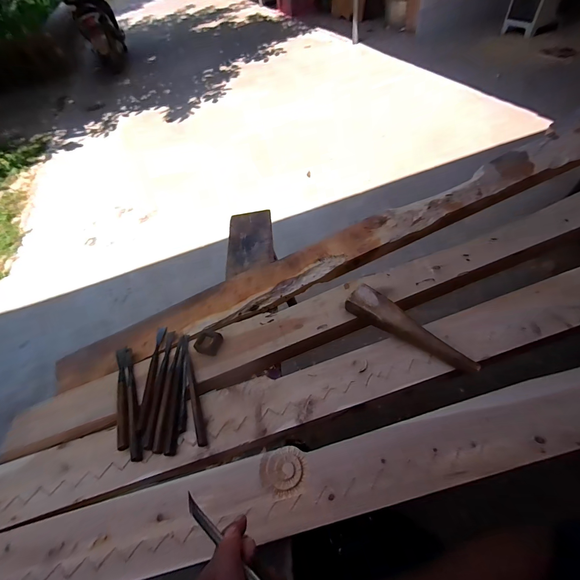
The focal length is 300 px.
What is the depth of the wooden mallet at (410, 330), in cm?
61.6
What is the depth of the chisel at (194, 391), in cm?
61.9
